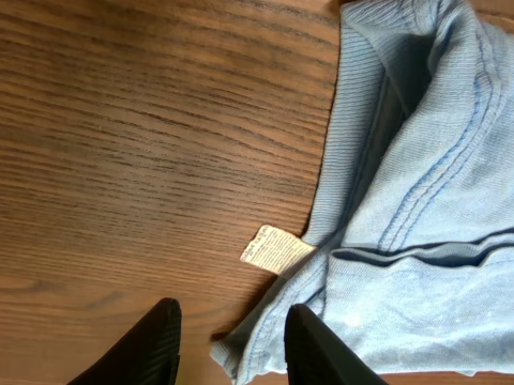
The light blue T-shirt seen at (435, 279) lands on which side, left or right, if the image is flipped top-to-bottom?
right

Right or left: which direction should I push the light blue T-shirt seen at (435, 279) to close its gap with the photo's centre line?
left

